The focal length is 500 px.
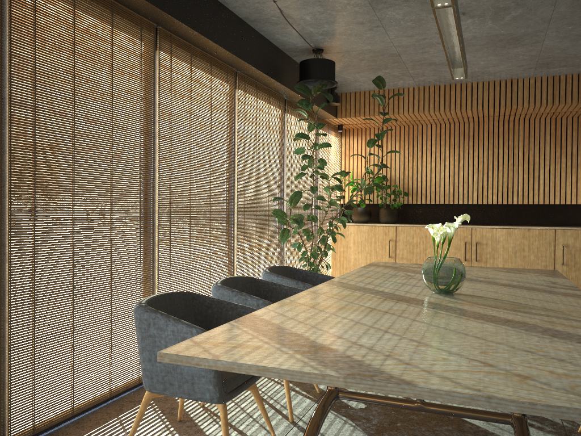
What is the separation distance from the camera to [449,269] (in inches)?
130

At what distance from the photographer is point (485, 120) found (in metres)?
8.56

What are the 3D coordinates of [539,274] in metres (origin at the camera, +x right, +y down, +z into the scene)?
(2.25, 0.51, 4.56)

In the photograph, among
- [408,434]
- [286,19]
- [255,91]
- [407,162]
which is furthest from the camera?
[407,162]

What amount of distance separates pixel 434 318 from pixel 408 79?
5772 mm

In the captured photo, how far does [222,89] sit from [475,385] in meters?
4.46

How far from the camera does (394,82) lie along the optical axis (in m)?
7.82

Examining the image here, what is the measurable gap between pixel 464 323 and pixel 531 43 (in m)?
4.78

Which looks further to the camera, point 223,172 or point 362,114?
point 362,114

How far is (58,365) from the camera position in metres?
3.39

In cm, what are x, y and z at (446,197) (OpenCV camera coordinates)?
(279, -36, 899)

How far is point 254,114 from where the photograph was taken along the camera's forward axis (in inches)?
242

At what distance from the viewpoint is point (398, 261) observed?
28.6 feet

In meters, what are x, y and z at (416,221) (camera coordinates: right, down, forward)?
(2.35, 0.07, 9.38)

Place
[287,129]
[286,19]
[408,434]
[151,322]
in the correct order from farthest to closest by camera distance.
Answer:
1. [287,129]
2. [286,19]
3. [408,434]
4. [151,322]

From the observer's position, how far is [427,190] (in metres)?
9.11

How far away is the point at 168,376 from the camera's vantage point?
2.85m

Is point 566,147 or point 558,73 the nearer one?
point 558,73

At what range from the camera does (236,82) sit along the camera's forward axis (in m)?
5.75

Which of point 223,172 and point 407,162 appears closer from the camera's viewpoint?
point 223,172

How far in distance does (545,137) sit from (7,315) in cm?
828

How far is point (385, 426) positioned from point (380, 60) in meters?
4.80

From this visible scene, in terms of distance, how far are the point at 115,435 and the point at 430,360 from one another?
2.36 metres
